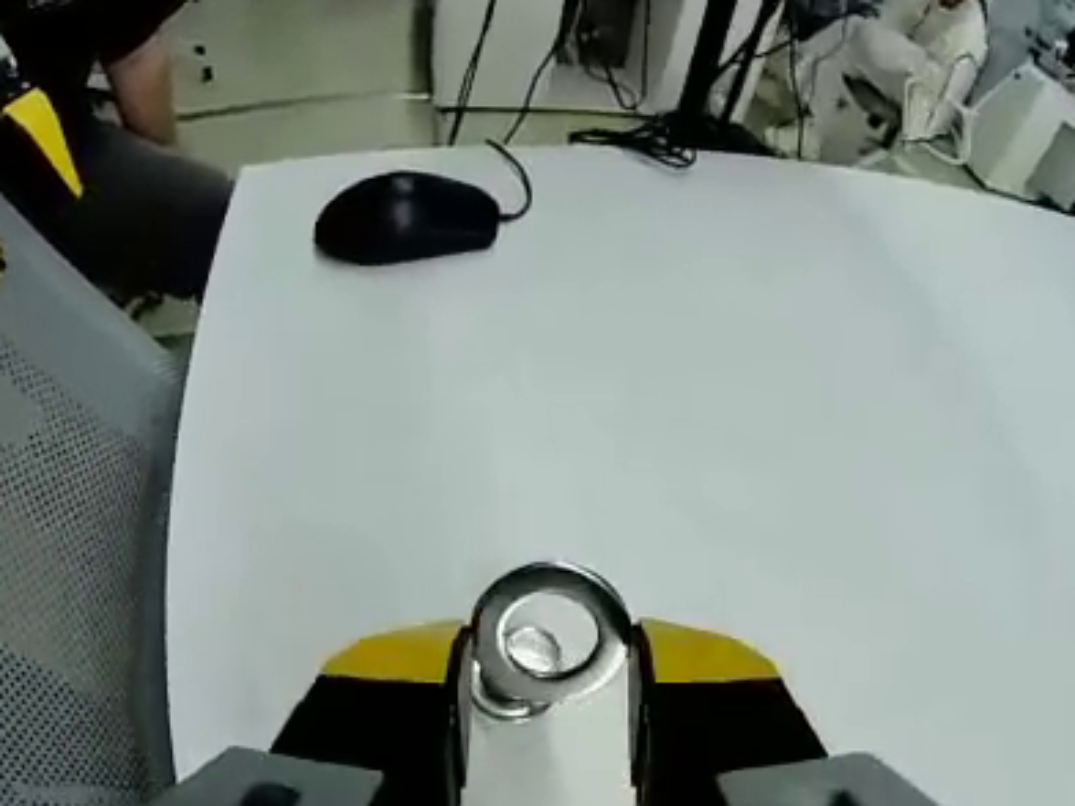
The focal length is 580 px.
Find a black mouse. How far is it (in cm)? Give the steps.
Position in the image: (390, 217)
Edge pixels: (312, 230), (494, 201)
Size in the image = sqrt((494 - 312)^2 + (230 - 201)^2) = 184 px
Physical size ≈ 11.2 cm
Distance from the camera = focal length * physical size / size in the image = 580 * 11.2 / 184 = 35.3 cm
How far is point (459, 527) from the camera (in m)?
0.242
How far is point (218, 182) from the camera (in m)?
0.615
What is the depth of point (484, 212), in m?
0.344
